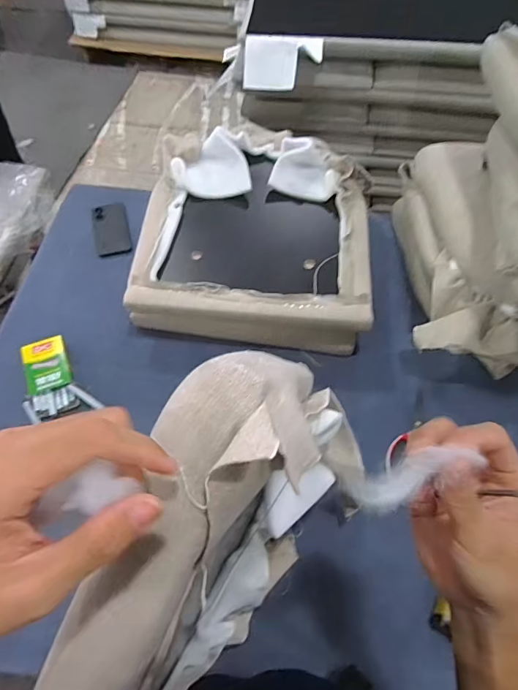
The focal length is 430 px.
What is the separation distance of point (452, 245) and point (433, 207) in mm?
105

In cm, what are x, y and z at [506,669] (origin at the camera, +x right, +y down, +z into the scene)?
(16.2, 21.3, 28.4)

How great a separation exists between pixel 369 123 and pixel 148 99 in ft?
5.563

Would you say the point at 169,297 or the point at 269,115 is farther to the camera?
the point at 269,115

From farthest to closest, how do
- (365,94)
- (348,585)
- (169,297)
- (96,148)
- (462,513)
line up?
(96,148)
(365,94)
(169,297)
(348,585)
(462,513)

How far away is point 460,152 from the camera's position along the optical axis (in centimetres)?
91.8

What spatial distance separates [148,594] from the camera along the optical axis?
250mm

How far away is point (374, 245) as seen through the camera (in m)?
1.038

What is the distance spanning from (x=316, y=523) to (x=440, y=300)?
1.486 ft

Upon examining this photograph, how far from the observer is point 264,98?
1291mm

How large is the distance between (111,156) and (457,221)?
2028 mm

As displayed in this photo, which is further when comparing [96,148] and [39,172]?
[96,148]

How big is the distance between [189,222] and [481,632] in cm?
78.8

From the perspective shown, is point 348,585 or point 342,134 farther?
point 342,134

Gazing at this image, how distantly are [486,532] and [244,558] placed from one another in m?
0.454

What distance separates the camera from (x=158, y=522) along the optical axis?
24.5 cm

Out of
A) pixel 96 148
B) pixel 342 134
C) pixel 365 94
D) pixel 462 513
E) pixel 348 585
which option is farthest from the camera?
pixel 96 148

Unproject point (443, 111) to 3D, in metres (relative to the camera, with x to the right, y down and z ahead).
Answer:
(0.527, -0.667, 1.236)

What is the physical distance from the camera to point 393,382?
847 mm

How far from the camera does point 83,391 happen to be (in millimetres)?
809

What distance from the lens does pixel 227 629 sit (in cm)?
56.8

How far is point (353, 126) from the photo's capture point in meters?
1.357

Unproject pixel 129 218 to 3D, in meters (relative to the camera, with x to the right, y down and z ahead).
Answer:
(-0.311, -0.304, 1.039)
